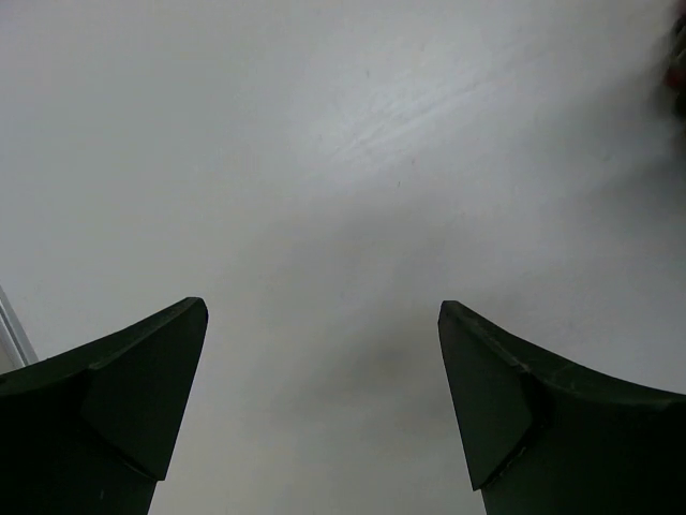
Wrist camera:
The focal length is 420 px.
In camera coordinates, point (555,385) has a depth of 7 cm.
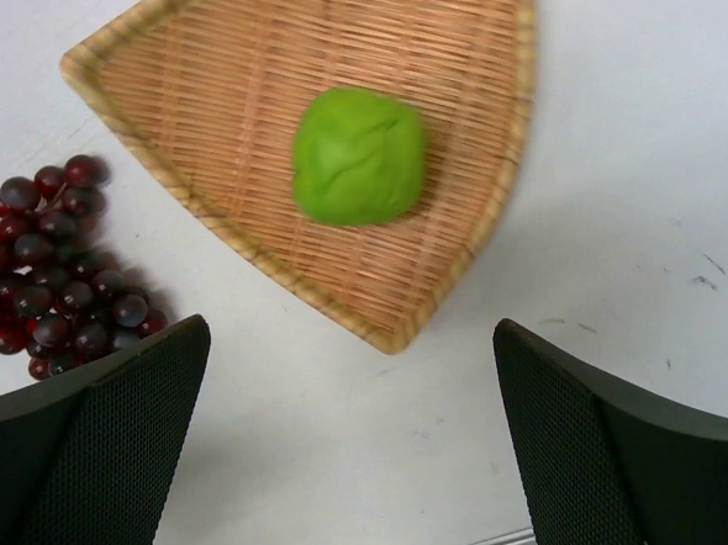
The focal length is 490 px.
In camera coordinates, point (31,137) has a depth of 32 cm.
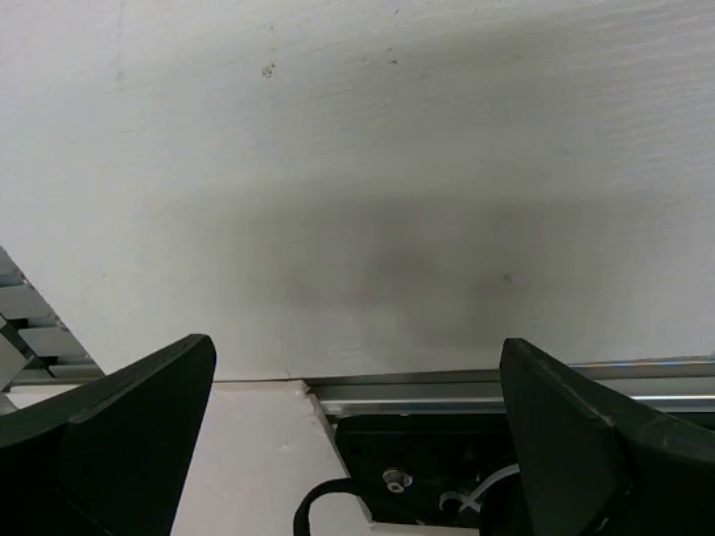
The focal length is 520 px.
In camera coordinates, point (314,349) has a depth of 23 cm.
